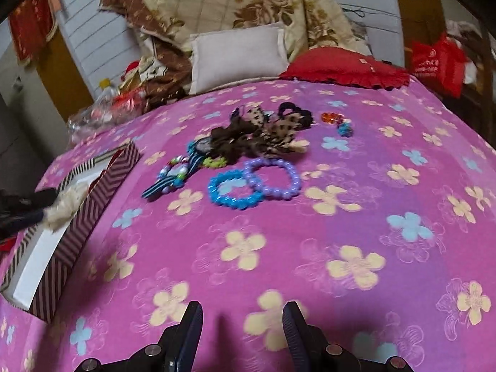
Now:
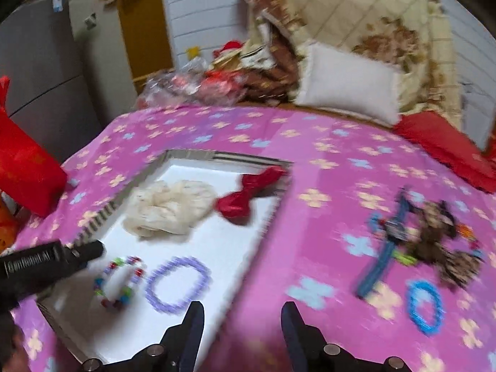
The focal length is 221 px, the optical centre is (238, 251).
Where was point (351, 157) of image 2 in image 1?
[207, 114]
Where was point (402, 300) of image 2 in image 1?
[204, 194]
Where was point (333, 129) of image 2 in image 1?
[204, 100]
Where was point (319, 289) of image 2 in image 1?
[133, 213]
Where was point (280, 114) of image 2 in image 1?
[166, 108]
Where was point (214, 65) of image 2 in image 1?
[120, 89]
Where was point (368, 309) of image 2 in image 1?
[166, 213]
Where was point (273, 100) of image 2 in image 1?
[172, 99]
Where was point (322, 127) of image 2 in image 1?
[196, 102]
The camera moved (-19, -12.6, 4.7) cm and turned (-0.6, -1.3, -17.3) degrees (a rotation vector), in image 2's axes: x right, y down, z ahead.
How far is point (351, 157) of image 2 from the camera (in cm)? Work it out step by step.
In image 1: (207, 114)
Lens distortion: too large to triangulate
Depth ≈ 36.5 cm
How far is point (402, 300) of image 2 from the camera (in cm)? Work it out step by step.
In image 1: (204, 194)
Lens distortion: too large to triangulate
Depth ≈ 19.0 cm
